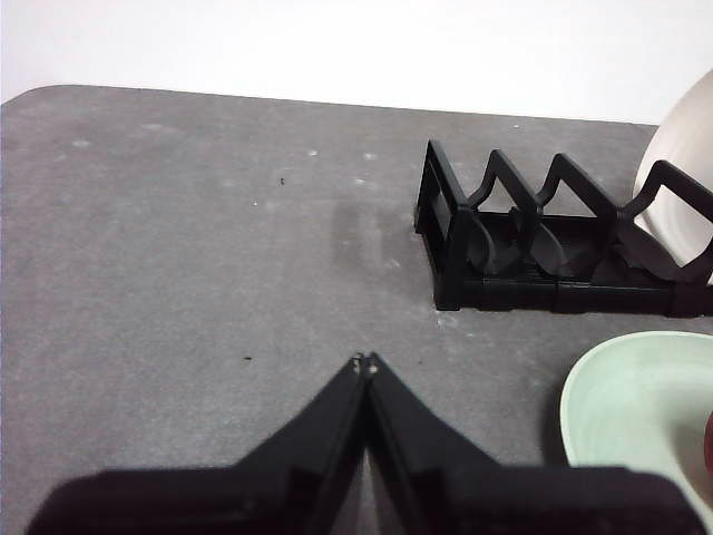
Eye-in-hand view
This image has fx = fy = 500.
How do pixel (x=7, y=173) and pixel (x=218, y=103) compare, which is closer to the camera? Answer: pixel (x=7, y=173)
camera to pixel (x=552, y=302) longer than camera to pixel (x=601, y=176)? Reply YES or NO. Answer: NO
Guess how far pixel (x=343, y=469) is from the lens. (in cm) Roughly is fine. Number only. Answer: 9
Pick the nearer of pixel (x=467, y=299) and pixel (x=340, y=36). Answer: pixel (x=467, y=299)
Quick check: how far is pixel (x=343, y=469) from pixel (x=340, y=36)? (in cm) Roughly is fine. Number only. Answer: 69
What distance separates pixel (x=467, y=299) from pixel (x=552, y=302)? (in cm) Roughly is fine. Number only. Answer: 6
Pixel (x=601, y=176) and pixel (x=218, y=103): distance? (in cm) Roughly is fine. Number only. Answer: 49
